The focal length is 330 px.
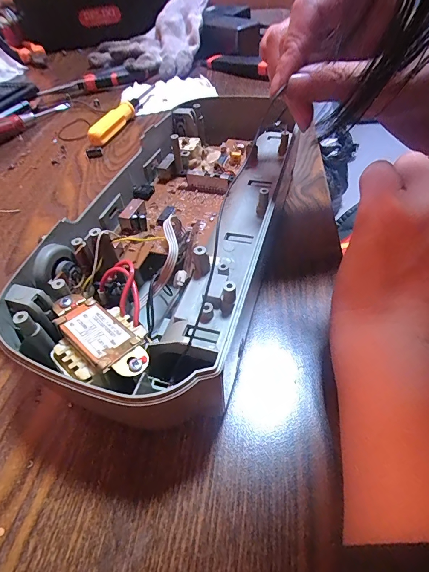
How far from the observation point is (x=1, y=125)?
38.4cm

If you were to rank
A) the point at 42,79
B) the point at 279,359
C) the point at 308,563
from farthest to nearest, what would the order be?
the point at 42,79
the point at 279,359
the point at 308,563

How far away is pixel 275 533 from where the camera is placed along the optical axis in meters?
0.14

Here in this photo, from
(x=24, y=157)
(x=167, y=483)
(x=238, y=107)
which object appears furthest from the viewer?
(x=24, y=157)

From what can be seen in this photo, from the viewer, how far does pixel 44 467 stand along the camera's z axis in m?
0.16

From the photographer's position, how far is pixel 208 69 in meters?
0.51

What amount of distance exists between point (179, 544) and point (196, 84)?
52.5 cm

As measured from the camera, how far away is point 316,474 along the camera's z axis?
0.15 m

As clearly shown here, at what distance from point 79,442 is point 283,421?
0.332ft

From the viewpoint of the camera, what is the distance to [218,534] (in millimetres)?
136

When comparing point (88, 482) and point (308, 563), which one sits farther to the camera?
point (88, 482)

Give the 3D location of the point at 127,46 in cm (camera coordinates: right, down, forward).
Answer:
(-13.9, -38.4, 53.3)

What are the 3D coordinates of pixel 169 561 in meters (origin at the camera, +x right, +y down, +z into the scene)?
(-0.018, 0.108, 0.131)

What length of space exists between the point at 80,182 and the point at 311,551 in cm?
33.6

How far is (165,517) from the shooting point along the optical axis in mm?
141

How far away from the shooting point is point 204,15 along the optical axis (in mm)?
529

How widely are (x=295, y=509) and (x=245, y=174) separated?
8.31 inches

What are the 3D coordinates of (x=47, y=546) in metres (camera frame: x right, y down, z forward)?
(-0.068, 0.107, 0.137)

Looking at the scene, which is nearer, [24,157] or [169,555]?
[169,555]

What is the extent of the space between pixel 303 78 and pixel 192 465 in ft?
0.65

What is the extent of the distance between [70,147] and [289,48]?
30.0 centimetres

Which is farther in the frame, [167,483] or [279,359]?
[279,359]

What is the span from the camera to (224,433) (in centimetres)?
16.2
